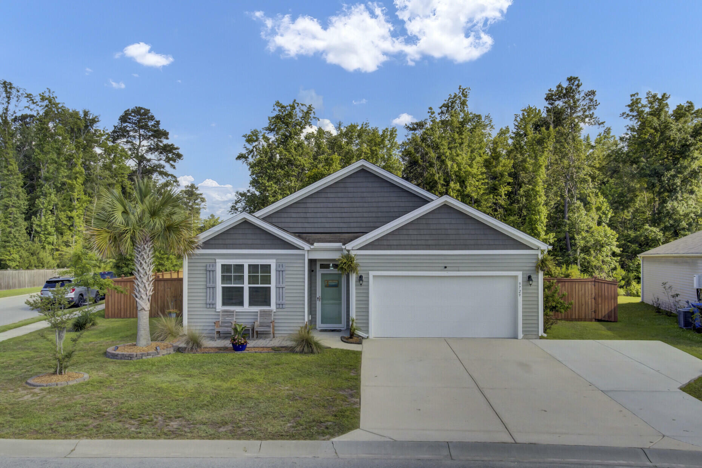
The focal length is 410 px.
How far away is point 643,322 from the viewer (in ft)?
49.3

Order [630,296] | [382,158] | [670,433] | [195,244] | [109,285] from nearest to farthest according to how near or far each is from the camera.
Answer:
[670,433] → [195,244] → [109,285] → [630,296] → [382,158]

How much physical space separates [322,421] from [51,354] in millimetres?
8045

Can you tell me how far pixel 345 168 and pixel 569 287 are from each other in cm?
953

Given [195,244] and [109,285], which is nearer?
[195,244]

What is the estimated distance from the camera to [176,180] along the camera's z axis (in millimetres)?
49156

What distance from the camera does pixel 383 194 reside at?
15.1 meters

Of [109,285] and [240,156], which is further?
[240,156]

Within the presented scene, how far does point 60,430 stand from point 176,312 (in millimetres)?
8666

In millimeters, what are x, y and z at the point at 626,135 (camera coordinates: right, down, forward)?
(21008, -7520, 31078)

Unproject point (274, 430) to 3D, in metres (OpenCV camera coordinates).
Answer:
(-1.11, 2.84, 5.90)

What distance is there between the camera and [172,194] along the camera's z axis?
11.0 m

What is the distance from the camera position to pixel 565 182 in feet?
87.6

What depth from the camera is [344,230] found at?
588 inches

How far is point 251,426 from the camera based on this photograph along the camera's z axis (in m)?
6.02

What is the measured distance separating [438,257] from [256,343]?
5.87m

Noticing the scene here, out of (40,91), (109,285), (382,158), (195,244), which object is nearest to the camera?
(195,244)

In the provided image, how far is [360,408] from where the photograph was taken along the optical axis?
6.84m

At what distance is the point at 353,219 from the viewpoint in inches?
591

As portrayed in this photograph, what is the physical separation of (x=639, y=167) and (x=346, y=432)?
101 ft

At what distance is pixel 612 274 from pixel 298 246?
22.3 meters

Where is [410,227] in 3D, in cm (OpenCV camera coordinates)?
(182, -21, 1241)

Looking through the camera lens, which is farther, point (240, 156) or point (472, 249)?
point (240, 156)
